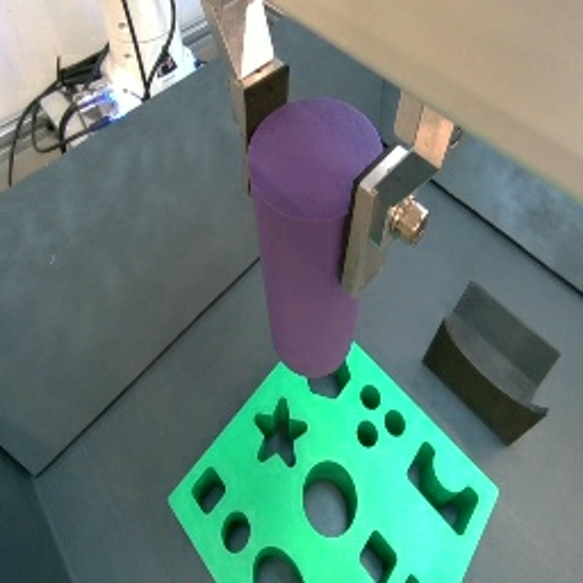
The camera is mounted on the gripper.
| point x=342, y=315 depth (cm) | 15.9 |
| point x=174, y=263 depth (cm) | 45.4 |
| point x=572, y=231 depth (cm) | 48.3 |
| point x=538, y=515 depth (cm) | 37.9 |
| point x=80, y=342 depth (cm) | 39.6 |
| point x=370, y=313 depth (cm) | 49.5 |
